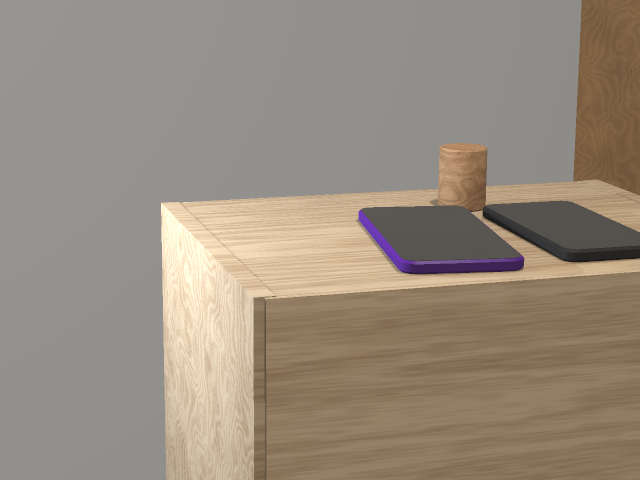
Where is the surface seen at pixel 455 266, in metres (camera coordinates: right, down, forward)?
(0.081, 0.016, 0.863)

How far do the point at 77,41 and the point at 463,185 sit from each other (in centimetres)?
248.1

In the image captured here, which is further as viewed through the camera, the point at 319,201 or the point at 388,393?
the point at 319,201

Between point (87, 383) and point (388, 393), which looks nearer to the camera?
point (388, 393)

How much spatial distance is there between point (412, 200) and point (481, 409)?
0.835ft

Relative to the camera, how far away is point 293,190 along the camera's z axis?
12.021 feet

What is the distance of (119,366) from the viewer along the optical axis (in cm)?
359.4

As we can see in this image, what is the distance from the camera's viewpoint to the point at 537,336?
86.2cm

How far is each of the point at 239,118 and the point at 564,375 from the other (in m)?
2.746

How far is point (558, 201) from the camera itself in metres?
1.037

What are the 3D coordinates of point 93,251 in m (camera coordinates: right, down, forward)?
(-0.549, 0.028, 3.506)

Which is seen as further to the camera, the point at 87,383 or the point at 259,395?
the point at 87,383

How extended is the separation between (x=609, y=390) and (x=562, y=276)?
82mm

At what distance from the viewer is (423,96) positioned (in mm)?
3741

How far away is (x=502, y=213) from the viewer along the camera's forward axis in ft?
3.265

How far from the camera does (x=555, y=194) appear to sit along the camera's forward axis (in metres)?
1.104

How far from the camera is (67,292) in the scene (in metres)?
3.504
